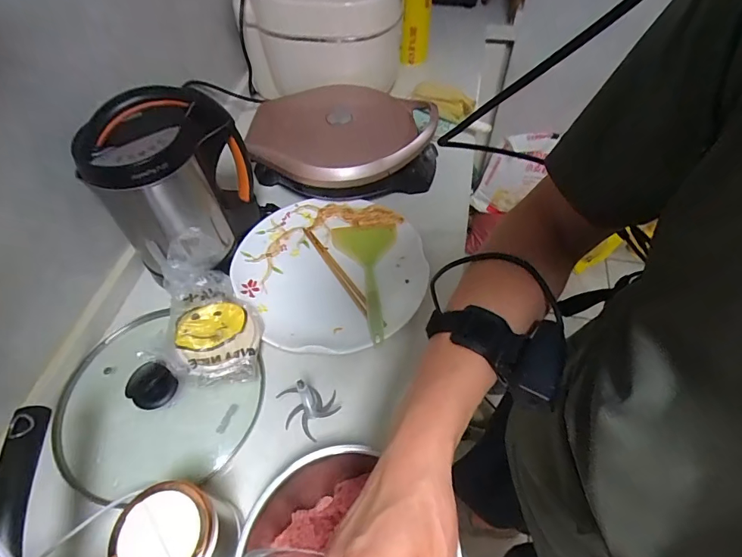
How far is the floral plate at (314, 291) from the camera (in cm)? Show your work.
Edge pixels: (229, 275), (430, 275)
Actual size ≈ 34.1 cm
Size in the image = 430 - 229 = 201 px
Focal length ≈ 430 px
Depth = focal length * actual size / size in the image = 430 * 34.1 / 201 = 73.0 cm
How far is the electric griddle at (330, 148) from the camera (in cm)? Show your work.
Edge pixels: (245, 141), (432, 141)
Actual size ≈ 38.3 cm
Size in the image = 432 - 245 = 187 px
Depth = focal length * actual size / size in the image = 430 * 38.3 / 187 = 88.1 cm
